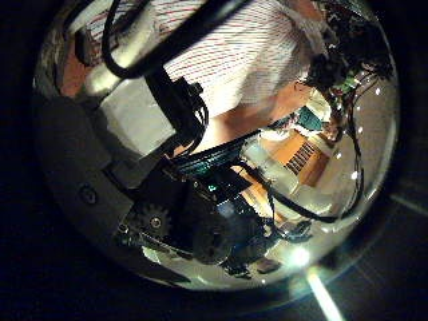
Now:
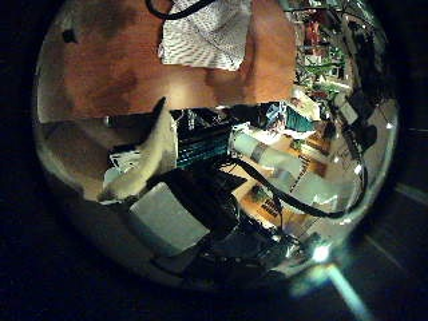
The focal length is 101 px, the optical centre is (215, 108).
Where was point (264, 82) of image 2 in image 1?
[284, 102]
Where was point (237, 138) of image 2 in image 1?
[248, 148]
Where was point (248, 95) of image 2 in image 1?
[266, 119]
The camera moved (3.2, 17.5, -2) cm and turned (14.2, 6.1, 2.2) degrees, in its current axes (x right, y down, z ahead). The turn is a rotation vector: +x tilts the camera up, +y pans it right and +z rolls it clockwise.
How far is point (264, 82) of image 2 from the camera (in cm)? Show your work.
In image 1: (284, 102)
Lens distortion: too large to triangulate
Estimated depth ≈ 41.6 cm
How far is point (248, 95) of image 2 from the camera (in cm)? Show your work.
In image 1: (266, 119)
Lens distortion: small
Without the rotation = (266, 119) rotated by (-14.2, -6.1, -2.2) degrees = (256, 143)
Disparity in y = 143 − 95 = 48 px
Pixels from centre = 143 − 108 = 35 px
Depth = (focal length × move down − pixels from centre × move ahead) ÷ disparity = (101 × 17.5 − 35 × (-2)) ÷ 48 = (1767.5 − (-70)) ÷ 48 = 1837.5 ÷ 48 = 38.3 cm
